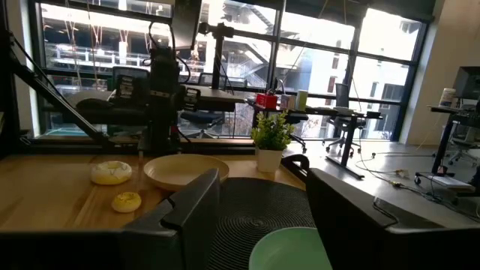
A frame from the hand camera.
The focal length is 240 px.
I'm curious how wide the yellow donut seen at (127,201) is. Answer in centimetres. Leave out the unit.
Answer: 4.8
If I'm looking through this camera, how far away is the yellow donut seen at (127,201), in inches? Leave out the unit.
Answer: 17.4
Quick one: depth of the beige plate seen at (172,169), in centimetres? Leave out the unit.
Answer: 60.7
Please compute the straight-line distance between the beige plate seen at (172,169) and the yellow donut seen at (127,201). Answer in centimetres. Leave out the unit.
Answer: 17.2
